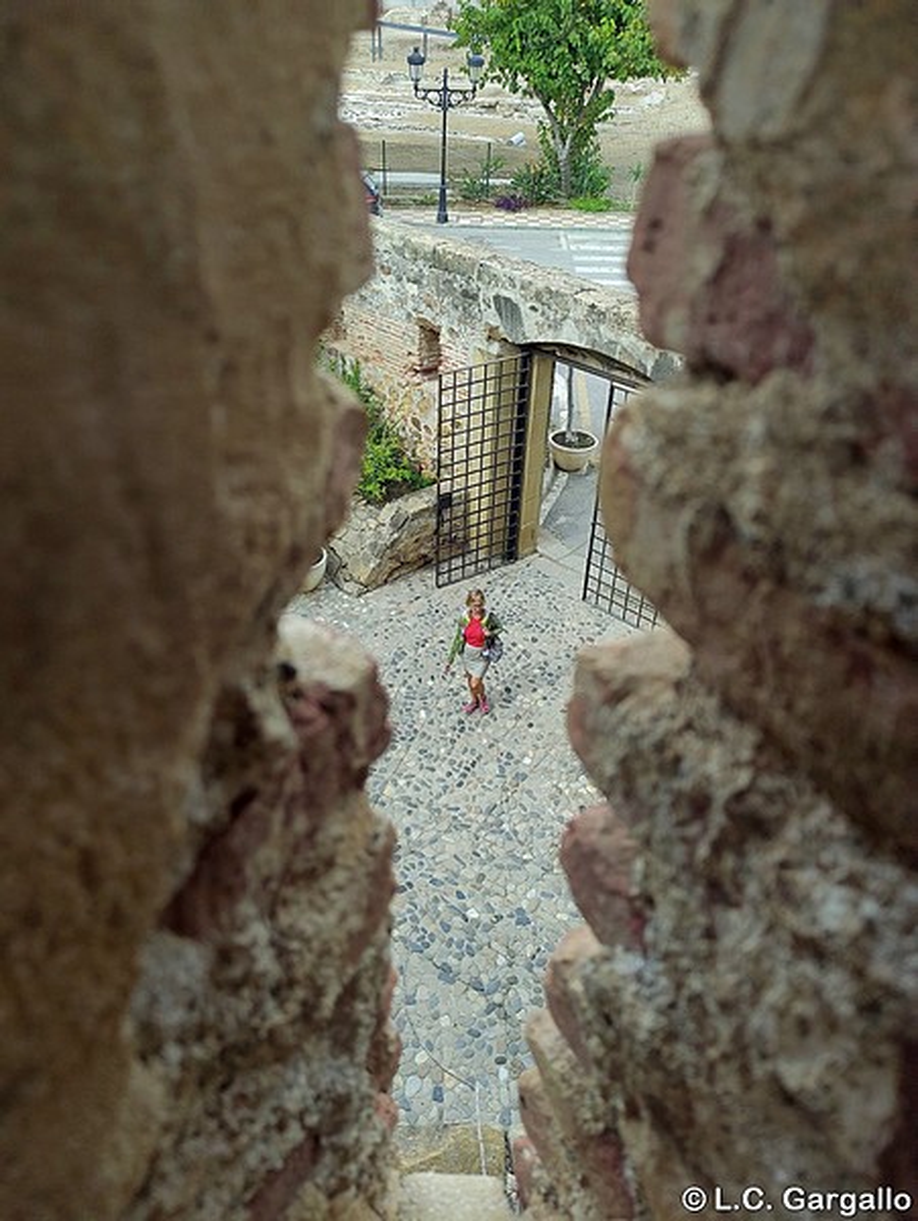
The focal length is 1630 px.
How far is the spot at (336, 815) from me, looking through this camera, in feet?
4.9 ft.
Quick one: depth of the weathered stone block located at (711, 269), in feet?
4.6 ft.
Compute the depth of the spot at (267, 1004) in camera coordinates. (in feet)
4.9 ft.
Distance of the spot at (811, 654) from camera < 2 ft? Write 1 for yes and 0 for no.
0
